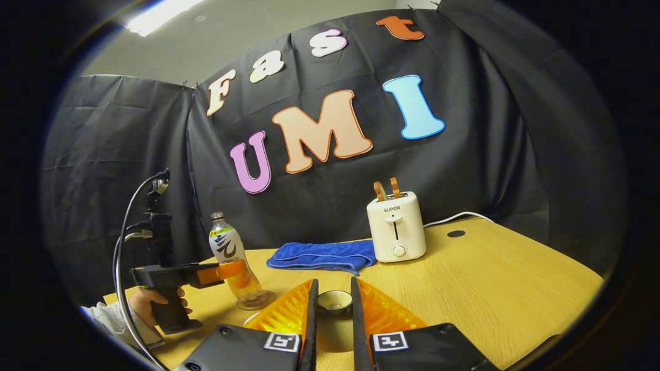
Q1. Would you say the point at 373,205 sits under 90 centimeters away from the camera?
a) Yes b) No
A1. a

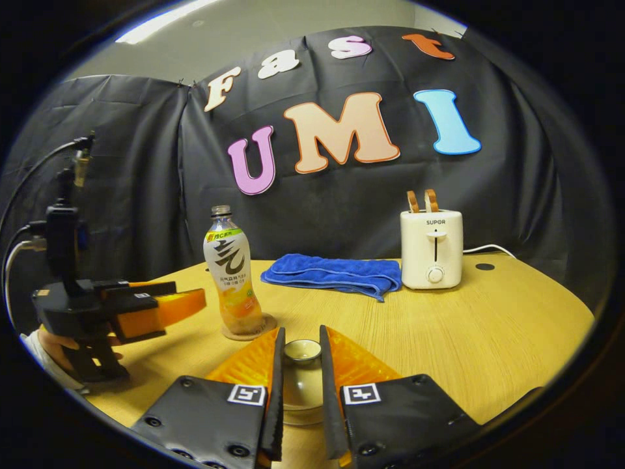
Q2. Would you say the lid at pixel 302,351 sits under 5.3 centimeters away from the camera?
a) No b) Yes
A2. a

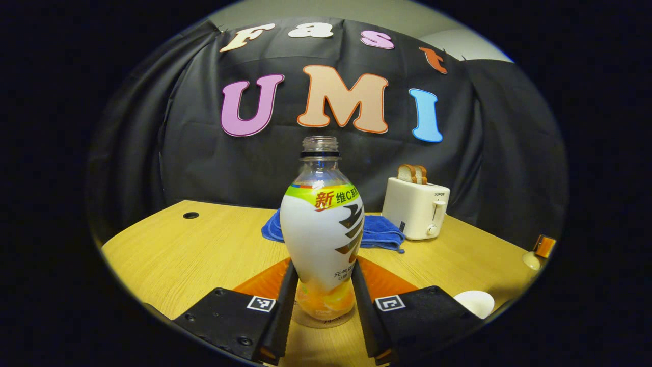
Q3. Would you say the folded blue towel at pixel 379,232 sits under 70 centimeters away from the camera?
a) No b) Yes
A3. b

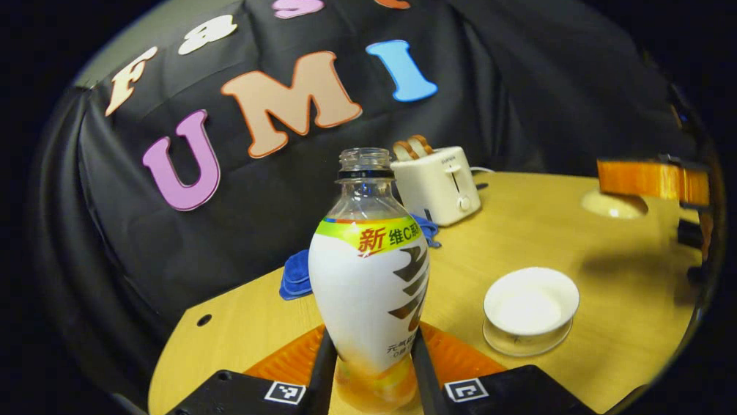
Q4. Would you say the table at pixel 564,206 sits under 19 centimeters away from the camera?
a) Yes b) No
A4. b

